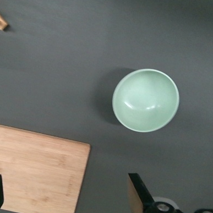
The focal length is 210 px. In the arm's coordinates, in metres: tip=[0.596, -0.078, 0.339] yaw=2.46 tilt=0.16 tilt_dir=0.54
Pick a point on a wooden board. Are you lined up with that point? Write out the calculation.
Wooden board: pixel (20, 166)
Where the gripper would land: (83, 97)
Error right in the picture ≈ -0.161 m
Error up in the picture ≈ -0.174 m
Picture right, in the arm's axes = (cos(yaw), sin(yaw)) = (cos(2.46), sin(2.46)) = (-0.777, 0.630)
Picture up, in the arm's axes = (-sin(yaw), cos(yaw)) = (-0.630, -0.777)
Move = error right × picture right + error up × picture up = -0.161 × (-0.777, 0.630) + (-0.174) × (-0.630, -0.777) = (0.235, 0.034) m
New position = tip + move = (0.596, -0.078) + (0.235, 0.034) = (0.831, -0.044) m
Distance to move = √(0.235² + 0.034²) = 0.237 m
Lined up (within 0.02 m)? 0.237 ≥ 0.02, so no
